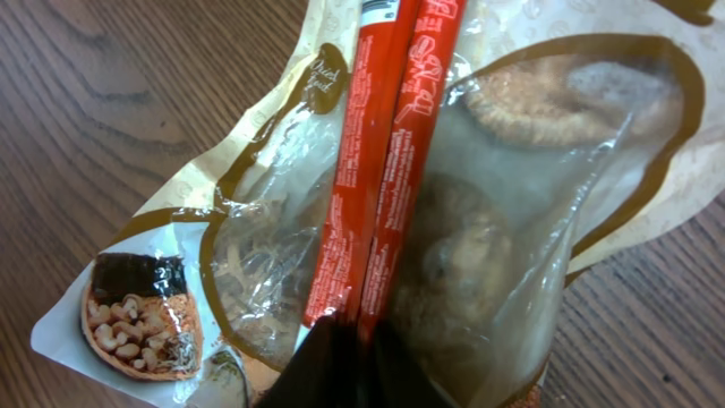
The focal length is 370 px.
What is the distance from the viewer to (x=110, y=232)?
157 mm

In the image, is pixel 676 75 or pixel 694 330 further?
pixel 694 330

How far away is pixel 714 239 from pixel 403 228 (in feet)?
0.30

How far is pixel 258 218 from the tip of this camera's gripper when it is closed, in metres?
0.04

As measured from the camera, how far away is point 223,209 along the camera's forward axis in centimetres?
10.6

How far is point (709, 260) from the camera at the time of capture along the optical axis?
10.4 cm

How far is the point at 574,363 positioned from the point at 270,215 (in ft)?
0.33

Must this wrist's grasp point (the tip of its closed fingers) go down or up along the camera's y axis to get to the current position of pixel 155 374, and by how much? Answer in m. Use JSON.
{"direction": "down", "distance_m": 0.018}

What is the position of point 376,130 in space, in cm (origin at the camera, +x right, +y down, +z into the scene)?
(0.4, -1.7, 8.6)

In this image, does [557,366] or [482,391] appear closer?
[482,391]

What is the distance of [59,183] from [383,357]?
0.18 m

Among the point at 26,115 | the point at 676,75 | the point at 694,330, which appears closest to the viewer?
the point at 676,75

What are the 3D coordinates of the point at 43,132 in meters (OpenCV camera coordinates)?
(-0.148, -0.033, 0.171)

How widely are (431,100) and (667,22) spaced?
5.6 centimetres

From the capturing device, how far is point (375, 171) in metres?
0.09

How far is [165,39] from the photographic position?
0.16 meters

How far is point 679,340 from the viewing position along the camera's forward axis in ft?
0.34

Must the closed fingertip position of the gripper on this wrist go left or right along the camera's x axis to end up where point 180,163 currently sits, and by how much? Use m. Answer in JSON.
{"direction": "left", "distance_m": 0.073}

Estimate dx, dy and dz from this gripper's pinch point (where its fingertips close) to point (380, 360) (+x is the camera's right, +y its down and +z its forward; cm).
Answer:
(0.4, -0.4, -2.4)

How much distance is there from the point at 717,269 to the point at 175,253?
156 millimetres

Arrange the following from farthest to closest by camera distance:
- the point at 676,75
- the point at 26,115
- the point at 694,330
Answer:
1. the point at 26,115
2. the point at 694,330
3. the point at 676,75

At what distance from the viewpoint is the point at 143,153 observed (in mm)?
156

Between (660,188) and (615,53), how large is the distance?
0.04m

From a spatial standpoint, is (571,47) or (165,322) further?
(165,322)

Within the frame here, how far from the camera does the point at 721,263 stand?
0.10 m

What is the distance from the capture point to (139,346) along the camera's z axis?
111 mm

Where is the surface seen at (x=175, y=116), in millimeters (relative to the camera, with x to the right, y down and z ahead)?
(-77, -36, 153)
